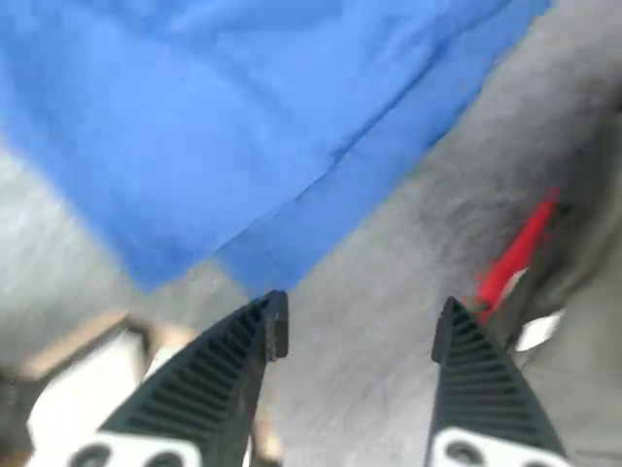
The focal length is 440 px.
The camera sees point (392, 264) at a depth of 22 cm.
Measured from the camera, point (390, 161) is 20 cm away.
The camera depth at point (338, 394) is 24 cm.
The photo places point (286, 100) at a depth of 19 cm.
